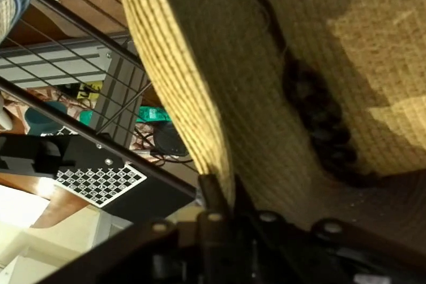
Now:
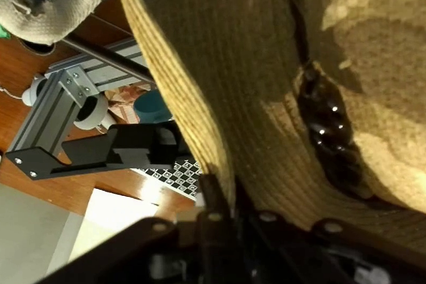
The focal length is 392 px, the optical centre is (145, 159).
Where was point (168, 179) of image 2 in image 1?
[59, 178]
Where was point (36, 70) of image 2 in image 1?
out of view
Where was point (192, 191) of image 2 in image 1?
[82, 189]
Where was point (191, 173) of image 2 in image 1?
[82, 173]
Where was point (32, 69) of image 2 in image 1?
out of view
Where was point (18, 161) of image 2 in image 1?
out of view
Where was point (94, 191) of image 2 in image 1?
out of view
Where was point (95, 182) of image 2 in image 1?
out of view
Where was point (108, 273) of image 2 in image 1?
on the gripper
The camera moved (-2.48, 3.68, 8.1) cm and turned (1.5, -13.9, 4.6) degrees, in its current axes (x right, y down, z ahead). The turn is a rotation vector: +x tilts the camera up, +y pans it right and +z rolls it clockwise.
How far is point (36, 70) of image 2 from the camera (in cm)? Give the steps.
Match in image 1: out of view, so can't triangulate
Depth by eye: about 88.8 cm
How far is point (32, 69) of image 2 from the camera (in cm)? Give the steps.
Match in image 1: out of view, so can't triangulate
Depth by eye: about 88.8 cm
